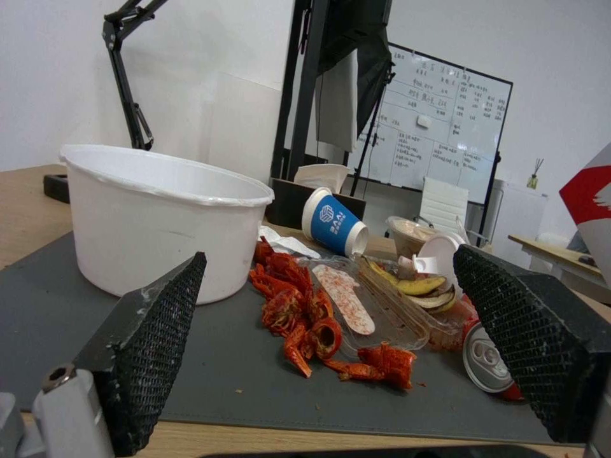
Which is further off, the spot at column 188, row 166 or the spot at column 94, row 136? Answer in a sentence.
It's the spot at column 94, row 136.
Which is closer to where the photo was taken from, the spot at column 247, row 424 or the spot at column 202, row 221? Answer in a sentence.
Pretty sure it's the spot at column 247, row 424.
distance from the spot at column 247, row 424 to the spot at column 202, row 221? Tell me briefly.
About 13.4 centimetres apart.
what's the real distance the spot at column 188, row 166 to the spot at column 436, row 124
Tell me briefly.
Just about 262.4 centimetres.
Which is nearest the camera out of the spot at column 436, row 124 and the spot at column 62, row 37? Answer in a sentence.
The spot at column 62, row 37 is in front.
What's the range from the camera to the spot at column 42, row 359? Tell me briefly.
About 20.5 centimetres.
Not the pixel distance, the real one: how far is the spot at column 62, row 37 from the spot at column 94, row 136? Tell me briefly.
Close to 15.7 centimetres.
